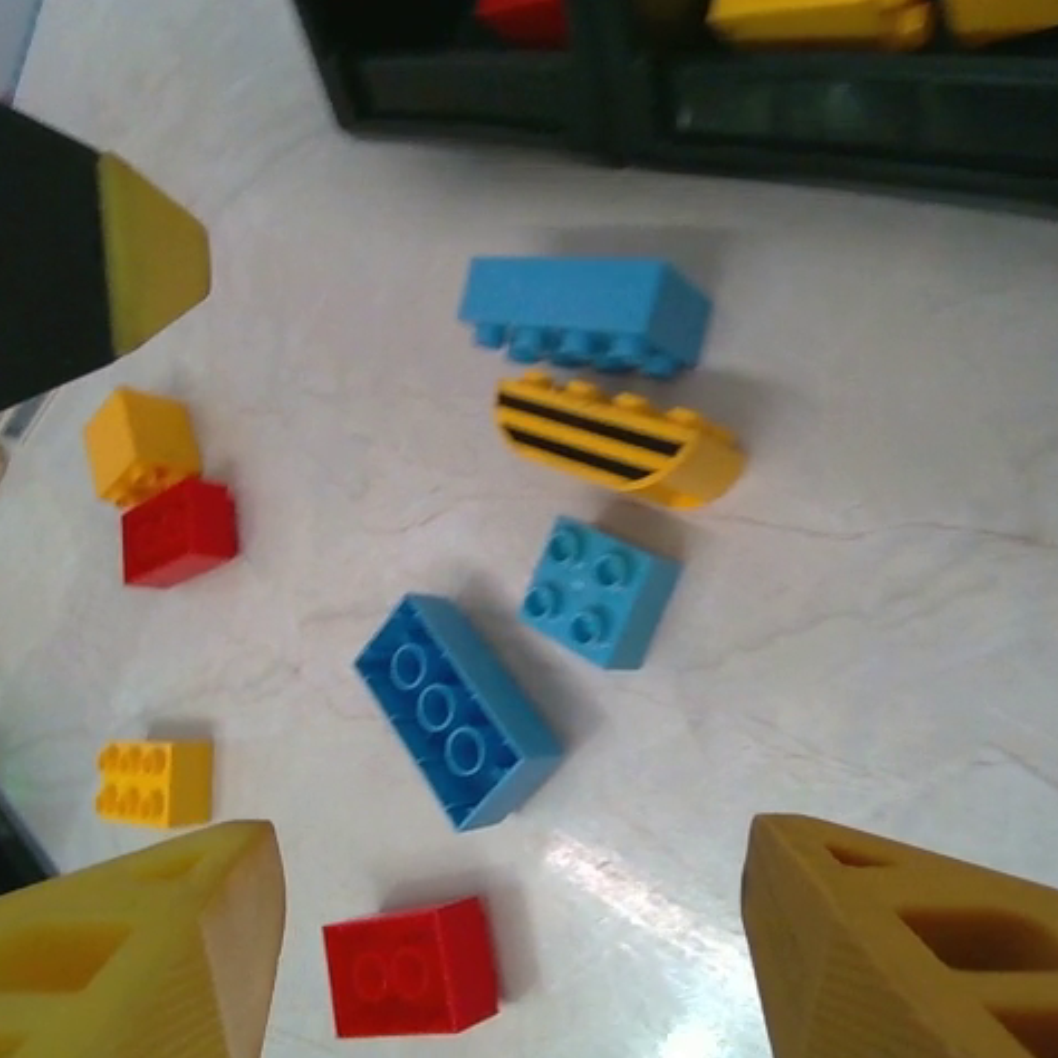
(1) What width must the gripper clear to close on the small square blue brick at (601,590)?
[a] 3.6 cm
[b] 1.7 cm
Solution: a
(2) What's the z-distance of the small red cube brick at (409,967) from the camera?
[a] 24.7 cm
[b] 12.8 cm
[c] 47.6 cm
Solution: a
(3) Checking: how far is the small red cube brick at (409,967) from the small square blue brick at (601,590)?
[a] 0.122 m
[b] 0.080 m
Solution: a
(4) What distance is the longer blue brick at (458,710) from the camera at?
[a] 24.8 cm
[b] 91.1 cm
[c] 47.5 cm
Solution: a
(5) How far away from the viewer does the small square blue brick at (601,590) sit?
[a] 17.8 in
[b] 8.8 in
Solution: b
